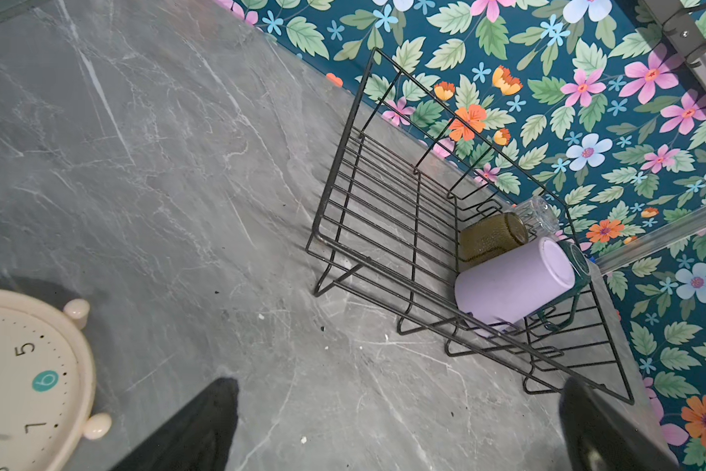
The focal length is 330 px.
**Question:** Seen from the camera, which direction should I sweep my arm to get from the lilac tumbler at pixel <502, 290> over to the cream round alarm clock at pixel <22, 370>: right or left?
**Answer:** left

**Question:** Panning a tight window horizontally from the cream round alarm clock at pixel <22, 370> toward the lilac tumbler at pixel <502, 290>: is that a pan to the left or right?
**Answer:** right

